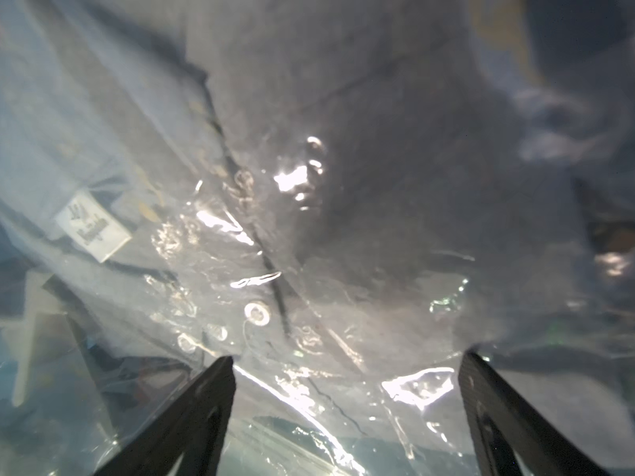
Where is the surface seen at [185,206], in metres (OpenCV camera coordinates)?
(-0.056, -0.013, 0.120)

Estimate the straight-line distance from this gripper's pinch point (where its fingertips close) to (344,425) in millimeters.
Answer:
90

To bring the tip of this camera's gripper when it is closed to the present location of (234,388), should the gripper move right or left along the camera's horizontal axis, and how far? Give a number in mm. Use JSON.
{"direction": "left", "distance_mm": 39}

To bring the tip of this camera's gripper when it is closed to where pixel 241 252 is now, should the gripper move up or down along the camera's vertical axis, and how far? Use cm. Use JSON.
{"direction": "up", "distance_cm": 4.4}

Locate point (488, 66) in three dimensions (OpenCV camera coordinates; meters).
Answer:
(0.040, -0.037, 0.058)

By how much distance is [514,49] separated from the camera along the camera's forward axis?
5.4 cm

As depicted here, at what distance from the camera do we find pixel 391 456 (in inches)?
6.20

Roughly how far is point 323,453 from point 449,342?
0.14m

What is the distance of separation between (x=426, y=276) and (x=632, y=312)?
5.7 cm

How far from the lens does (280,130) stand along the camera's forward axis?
8.4cm

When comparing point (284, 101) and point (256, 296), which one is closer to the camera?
point (284, 101)

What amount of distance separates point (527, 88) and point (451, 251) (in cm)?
4.7

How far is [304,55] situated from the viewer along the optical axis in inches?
2.67

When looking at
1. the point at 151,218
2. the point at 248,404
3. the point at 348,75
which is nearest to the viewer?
the point at 348,75

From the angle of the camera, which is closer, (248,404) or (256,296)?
(256,296)

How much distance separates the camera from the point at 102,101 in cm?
10.1

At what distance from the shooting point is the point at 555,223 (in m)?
0.07

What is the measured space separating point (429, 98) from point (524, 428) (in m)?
0.08

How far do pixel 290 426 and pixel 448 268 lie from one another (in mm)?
163

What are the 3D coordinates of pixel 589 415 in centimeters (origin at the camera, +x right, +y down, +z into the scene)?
(10.2, 6.2, 9.2)

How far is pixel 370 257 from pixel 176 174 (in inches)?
3.25

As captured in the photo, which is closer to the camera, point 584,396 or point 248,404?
point 584,396

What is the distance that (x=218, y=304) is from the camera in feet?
0.52

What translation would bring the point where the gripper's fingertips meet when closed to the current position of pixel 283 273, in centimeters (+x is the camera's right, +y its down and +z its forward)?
(-2.4, -3.5, 3.1)

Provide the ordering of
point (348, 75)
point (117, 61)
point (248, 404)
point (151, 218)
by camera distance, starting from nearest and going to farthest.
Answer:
1. point (348, 75)
2. point (117, 61)
3. point (151, 218)
4. point (248, 404)

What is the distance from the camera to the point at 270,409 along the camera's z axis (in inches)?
7.40

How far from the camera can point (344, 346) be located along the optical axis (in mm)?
133
